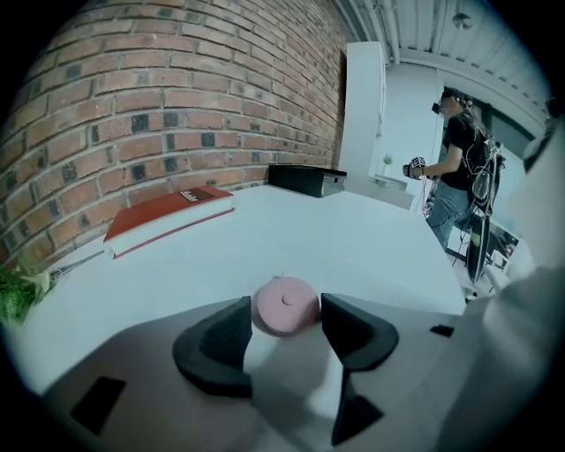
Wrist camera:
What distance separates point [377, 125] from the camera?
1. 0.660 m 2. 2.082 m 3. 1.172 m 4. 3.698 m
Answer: 1
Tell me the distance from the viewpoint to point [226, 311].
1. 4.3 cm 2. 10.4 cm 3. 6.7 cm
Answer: 3
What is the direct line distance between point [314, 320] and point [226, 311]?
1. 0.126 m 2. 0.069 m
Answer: 2
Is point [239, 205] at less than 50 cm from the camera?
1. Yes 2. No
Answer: 1
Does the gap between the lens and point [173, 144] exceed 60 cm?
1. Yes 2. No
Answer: 2
